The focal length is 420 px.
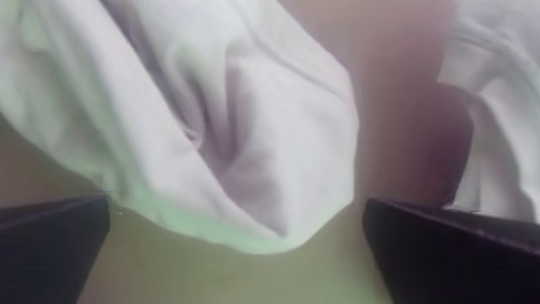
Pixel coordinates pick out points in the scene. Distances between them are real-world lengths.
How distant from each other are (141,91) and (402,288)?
0.328 ft

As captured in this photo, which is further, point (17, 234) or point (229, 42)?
point (229, 42)

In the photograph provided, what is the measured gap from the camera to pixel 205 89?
148mm

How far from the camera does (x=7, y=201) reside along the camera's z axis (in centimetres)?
18.9

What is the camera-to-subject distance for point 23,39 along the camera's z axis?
0.158 meters

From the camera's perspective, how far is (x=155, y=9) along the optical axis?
14.9cm

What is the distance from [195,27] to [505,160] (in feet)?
0.432

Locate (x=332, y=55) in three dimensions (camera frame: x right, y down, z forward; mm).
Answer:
(32, -48, 203)

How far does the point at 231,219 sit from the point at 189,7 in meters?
0.083

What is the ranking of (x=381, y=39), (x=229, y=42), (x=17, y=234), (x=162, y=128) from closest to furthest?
(x=17, y=234) → (x=162, y=128) → (x=229, y=42) → (x=381, y=39)

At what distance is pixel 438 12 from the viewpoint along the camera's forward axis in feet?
0.689

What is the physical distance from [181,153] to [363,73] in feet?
0.382

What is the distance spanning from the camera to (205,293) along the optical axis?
207 mm

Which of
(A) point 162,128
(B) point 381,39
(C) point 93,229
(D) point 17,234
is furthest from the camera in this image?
(B) point 381,39

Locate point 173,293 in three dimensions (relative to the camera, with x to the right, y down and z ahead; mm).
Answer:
(-49, 75, 205)

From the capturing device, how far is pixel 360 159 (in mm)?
211

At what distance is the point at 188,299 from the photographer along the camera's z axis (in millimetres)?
206

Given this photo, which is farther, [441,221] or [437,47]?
[437,47]

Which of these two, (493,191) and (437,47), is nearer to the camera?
(493,191)

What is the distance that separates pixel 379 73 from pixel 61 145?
15.8 centimetres

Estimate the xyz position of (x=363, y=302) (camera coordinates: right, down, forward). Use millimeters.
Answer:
(53, 85, 220)

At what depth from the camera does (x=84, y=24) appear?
0.464ft

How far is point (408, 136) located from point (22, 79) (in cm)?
19.3
